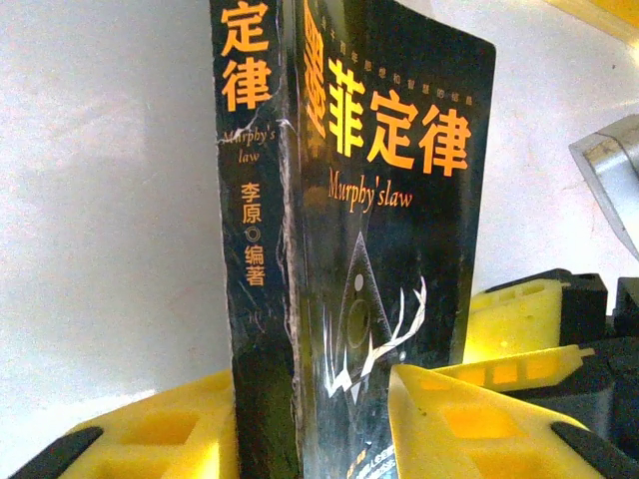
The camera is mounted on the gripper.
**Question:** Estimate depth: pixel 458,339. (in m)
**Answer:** 0.176 m.

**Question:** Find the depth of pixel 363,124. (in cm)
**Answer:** I'd say 11.8 cm.

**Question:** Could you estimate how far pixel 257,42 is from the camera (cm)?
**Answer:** Maybe 6.4 cm.

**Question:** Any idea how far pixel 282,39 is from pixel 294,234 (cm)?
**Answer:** Around 3.2 cm, point to point.

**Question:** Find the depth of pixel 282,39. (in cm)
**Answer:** 6.3 cm from the camera.

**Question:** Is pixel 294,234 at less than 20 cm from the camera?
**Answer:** yep

